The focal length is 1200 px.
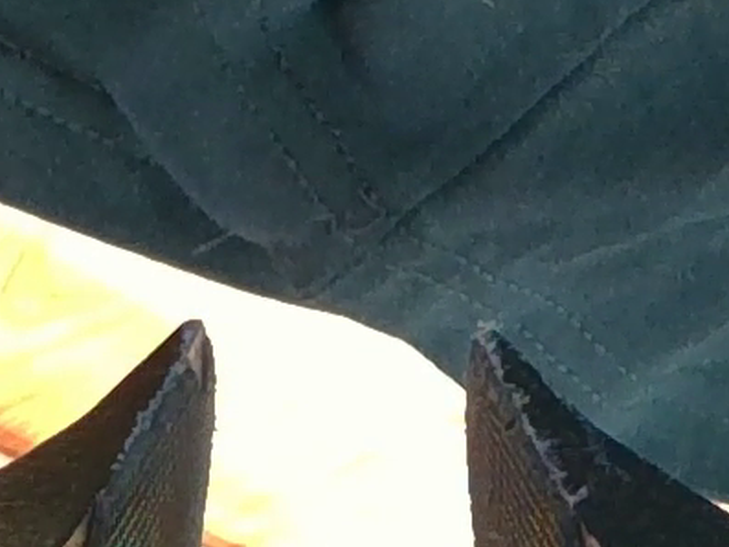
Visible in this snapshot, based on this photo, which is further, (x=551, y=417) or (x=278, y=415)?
(x=278, y=415)

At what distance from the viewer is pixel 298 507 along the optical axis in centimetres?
25.3

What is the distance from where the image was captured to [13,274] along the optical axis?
0.20 m

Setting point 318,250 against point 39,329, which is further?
point 39,329

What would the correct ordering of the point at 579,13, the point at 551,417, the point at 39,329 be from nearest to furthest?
the point at 551,417
the point at 579,13
the point at 39,329

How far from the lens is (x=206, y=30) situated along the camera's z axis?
14.8 cm

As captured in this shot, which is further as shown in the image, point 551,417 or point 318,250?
point 318,250

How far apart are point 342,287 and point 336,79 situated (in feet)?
0.10

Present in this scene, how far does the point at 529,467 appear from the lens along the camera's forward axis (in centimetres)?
10.0

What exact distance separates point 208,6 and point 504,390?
62mm

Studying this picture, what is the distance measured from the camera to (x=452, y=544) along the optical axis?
265mm

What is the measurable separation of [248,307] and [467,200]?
2.48 inches

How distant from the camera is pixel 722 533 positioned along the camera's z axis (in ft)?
0.29

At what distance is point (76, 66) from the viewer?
15.7 cm

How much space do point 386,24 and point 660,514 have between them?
78 millimetres

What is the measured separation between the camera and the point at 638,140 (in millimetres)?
153

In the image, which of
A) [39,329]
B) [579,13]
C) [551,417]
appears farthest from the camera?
[39,329]

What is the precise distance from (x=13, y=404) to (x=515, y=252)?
0.11 metres

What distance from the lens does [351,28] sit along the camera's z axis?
14.9 cm

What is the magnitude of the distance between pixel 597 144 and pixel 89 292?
0.09 meters

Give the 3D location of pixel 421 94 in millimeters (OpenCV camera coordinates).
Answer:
(7, -23, 152)

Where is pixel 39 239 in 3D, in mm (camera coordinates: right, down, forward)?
(-53, -6, 195)

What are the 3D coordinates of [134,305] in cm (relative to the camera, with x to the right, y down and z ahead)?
(-4.0, 0.5, 20.7)
